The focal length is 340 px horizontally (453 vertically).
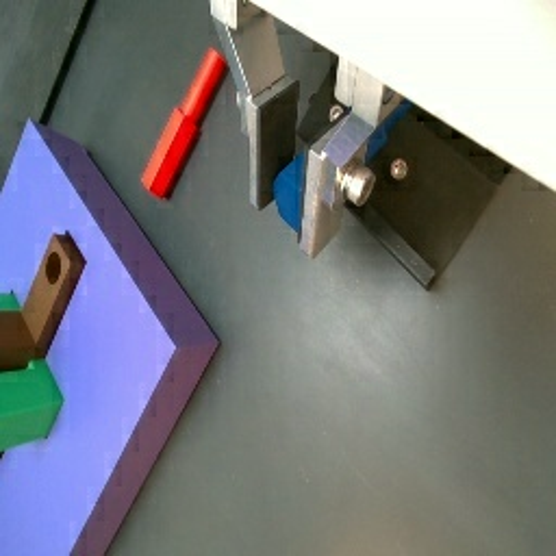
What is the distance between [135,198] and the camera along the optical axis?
1.038 feet

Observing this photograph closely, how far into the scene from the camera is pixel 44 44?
0.355 meters

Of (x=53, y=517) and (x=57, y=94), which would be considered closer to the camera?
(x=53, y=517)

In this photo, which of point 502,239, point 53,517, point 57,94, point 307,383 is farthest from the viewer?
point 57,94

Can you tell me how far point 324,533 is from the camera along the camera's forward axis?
22.5 centimetres

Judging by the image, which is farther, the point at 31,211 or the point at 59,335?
the point at 31,211

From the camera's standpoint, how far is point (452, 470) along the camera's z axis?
0.195 m

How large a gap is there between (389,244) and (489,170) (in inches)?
2.82

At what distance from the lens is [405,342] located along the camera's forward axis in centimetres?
21.0

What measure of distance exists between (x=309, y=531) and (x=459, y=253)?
0.545 feet

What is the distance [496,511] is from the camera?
0.606 ft

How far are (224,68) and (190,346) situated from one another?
170 mm

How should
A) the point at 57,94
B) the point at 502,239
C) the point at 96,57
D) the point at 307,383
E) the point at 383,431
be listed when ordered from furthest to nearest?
1. the point at 57,94
2. the point at 96,57
3. the point at 307,383
4. the point at 383,431
5. the point at 502,239

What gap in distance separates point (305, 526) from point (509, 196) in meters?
0.200

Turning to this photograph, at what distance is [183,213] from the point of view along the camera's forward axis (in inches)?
11.43

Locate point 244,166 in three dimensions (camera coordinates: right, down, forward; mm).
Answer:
(-21, -67, 267)

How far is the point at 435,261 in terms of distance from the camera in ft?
0.651

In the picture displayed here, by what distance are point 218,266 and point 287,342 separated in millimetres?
74

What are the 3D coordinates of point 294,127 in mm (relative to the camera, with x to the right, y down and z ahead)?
(10, -52, 153)

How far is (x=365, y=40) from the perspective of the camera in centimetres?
7.2

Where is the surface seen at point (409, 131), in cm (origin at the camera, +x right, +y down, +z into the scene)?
(8.5, -6.9, 20.8)

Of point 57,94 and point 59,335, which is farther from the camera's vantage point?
point 57,94

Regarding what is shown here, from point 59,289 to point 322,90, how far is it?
8.82 inches
